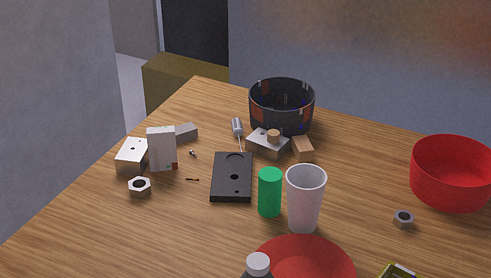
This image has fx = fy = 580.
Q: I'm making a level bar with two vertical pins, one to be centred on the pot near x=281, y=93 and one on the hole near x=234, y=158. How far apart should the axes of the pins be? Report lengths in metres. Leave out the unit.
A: 0.174
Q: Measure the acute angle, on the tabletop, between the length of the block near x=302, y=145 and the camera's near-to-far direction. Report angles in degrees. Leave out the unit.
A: 13
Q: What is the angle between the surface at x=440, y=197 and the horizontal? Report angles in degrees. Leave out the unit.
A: 83
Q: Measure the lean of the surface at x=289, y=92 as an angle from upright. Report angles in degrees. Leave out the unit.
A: 4
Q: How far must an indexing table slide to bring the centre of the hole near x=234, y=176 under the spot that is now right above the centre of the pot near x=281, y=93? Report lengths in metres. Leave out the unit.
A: 0.222
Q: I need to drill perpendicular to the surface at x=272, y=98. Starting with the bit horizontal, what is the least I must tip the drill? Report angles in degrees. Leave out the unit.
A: 4
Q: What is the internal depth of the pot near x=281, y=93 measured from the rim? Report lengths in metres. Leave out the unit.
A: 0.067
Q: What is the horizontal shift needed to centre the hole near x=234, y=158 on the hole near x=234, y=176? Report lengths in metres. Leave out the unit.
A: 0.055
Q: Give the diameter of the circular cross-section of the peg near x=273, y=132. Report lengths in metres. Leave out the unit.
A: 0.025
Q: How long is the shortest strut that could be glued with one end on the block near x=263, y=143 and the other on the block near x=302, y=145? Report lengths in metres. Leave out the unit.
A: 0.006
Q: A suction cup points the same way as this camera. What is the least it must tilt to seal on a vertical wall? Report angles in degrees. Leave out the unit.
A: 36
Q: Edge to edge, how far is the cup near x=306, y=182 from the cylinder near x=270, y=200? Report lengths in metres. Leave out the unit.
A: 0.016
